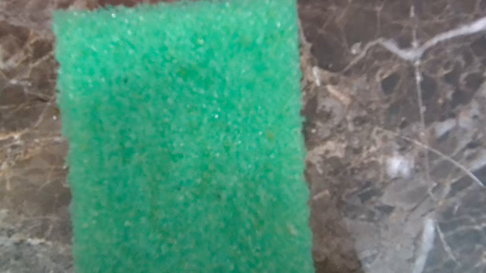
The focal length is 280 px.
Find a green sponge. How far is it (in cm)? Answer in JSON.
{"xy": [185, 168], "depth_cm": 7.8}
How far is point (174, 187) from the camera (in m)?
0.079
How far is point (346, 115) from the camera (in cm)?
9.6
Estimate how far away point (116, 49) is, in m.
0.079
